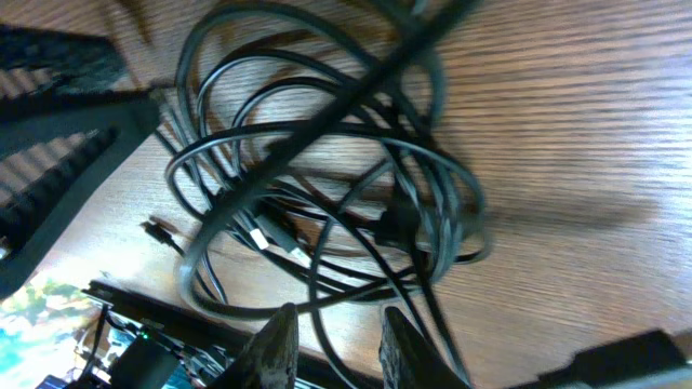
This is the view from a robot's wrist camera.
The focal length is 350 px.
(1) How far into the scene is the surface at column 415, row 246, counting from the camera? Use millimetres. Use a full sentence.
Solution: The surface at column 415, row 246 appears at a camera distance of 136 mm.
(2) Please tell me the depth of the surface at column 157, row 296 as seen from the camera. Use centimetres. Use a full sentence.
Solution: From the viewpoint of this photo, the surface at column 157, row 296 is 41.7 cm away.
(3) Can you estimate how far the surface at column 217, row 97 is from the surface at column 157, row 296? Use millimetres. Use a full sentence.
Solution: The distance from the surface at column 157, row 296 to the surface at column 217, row 97 is 364 mm.
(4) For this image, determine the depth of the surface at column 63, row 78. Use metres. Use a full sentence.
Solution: From the viewpoint of this photo, the surface at column 63, row 78 is 0.126 m away.
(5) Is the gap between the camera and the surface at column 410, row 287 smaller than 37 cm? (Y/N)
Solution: Y
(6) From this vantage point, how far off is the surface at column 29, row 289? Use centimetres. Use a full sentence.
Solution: From the viewpoint of this photo, the surface at column 29, row 289 is 207.8 cm away.
